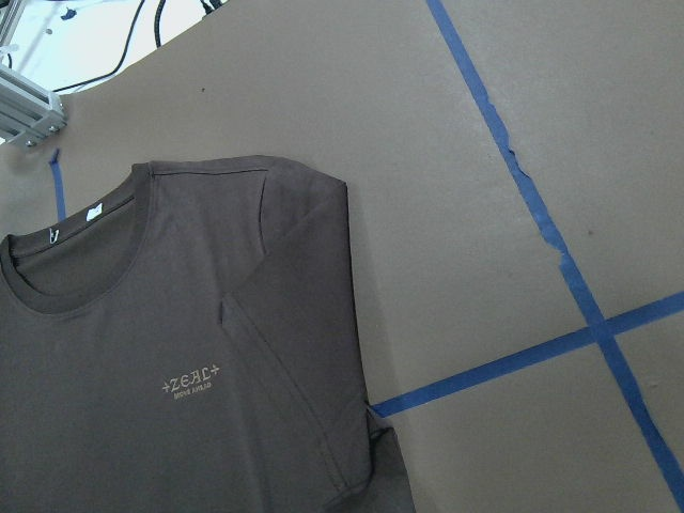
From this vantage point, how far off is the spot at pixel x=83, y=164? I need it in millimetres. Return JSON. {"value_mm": 497}
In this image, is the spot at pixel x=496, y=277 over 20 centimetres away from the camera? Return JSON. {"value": true}
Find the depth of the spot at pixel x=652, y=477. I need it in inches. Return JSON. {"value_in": 10.6}
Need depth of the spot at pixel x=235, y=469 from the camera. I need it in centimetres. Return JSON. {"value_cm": 35.8}
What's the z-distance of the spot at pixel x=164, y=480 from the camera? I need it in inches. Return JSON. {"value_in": 14.9}
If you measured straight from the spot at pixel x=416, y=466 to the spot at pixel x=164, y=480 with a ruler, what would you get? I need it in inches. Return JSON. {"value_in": 7.8}
